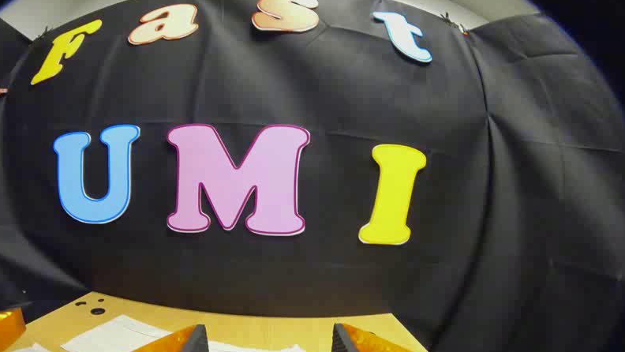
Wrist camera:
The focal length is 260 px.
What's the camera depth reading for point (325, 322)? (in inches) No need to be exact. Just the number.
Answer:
27
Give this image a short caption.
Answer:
Colourful letters on a black backdrop
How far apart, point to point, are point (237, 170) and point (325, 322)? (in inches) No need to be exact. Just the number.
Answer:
23
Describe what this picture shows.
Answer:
A wide-angle view from a gripper over a light wooden surface with white papers on it, facing a black cloth backdrop decorated with large colourful letters.
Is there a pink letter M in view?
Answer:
Yes, there is.
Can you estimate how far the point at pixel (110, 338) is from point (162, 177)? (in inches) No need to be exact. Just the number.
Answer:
20
